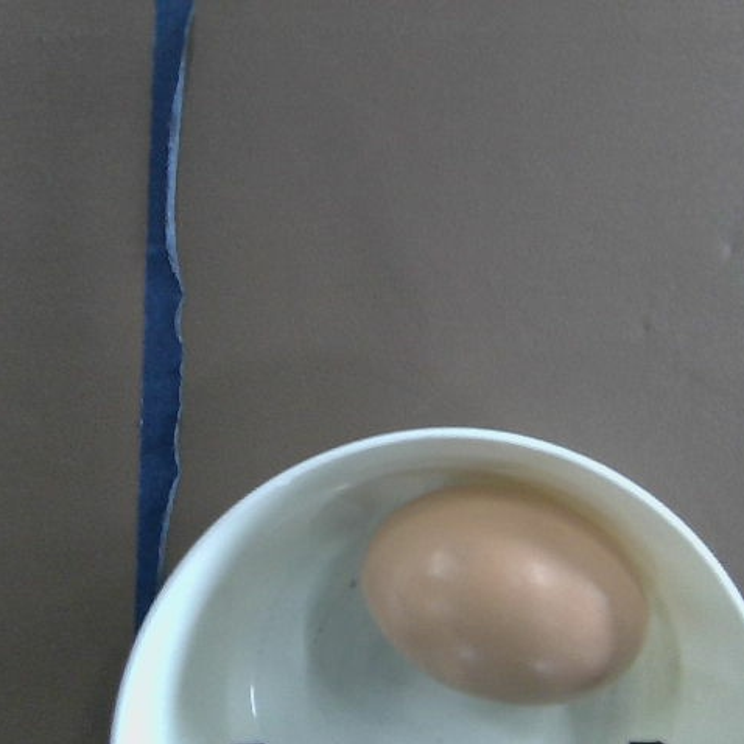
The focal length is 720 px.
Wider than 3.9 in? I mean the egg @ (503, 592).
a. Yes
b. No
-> b. No
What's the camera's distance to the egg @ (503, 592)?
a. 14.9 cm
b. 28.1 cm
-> a. 14.9 cm
